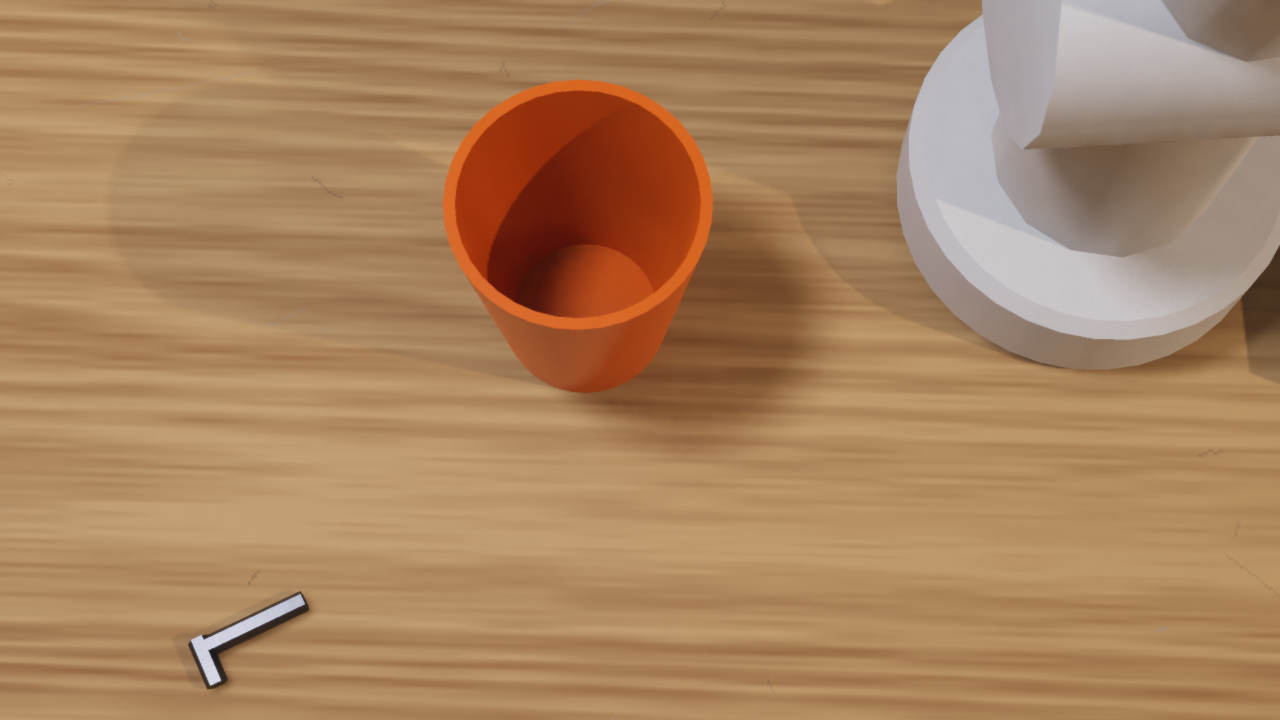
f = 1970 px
Report the depth value at the surface at (637, 613). [inches] Format: JSON

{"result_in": 21.5}

Report the depth value at the hex key at (240, 634). [inches] Format: JSON

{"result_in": 21.2}

Report the depth value at the cup at (579, 227). [inches] Format: JSON

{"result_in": 22.3}

